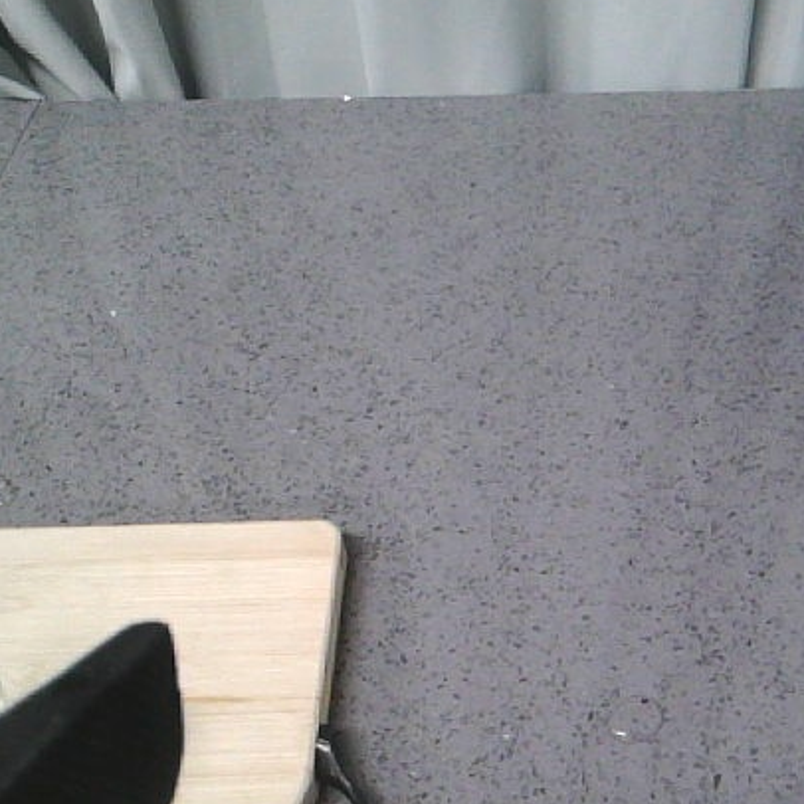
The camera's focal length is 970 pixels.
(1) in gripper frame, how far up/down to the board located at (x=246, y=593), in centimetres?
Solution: down 11.1
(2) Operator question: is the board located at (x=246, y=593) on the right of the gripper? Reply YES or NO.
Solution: NO
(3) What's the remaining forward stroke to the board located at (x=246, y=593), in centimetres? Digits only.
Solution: 21.2
